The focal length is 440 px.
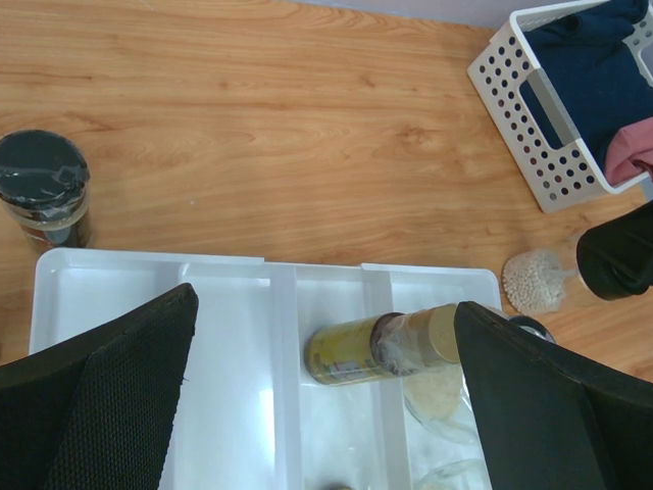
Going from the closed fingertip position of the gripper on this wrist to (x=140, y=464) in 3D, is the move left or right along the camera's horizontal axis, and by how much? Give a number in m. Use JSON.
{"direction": "left", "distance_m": 0.045}

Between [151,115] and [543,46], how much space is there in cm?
42.4

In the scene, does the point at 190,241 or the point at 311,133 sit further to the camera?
the point at 311,133

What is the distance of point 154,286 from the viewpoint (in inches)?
12.13

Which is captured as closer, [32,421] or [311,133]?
[32,421]

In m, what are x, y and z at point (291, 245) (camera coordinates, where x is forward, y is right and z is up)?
(0.362, -0.029, -0.001)

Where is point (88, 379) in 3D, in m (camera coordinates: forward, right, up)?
(0.081, -0.044, -0.025)

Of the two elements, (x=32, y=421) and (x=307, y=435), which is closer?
(x=32, y=421)

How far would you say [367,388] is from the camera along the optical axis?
34.8cm

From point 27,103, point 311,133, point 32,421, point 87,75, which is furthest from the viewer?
point 311,133

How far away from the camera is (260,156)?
0.37 meters

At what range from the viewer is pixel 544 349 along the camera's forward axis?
0.10m

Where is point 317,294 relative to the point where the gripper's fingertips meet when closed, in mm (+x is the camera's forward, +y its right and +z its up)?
(205, -7, -20)

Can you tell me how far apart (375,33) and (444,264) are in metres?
0.26

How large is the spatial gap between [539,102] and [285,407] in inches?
14.85

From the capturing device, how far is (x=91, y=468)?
8.2 centimetres

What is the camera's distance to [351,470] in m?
0.32

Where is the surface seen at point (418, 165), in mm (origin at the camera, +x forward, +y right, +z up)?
(443, 93, 79)

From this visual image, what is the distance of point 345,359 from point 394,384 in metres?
0.09

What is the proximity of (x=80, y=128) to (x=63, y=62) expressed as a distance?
5.5 centimetres

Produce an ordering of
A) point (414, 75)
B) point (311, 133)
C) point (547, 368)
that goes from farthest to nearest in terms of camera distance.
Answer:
1. point (414, 75)
2. point (311, 133)
3. point (547, 368)

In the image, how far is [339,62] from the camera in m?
0.44

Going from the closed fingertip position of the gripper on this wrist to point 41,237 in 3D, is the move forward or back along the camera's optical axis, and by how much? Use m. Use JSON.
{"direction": "forward", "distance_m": 0.094}

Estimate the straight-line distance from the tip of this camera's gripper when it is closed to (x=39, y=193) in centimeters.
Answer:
14.8

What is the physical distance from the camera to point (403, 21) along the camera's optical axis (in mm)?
496

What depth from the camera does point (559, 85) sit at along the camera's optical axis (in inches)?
19.16

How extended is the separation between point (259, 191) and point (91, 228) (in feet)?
0.42
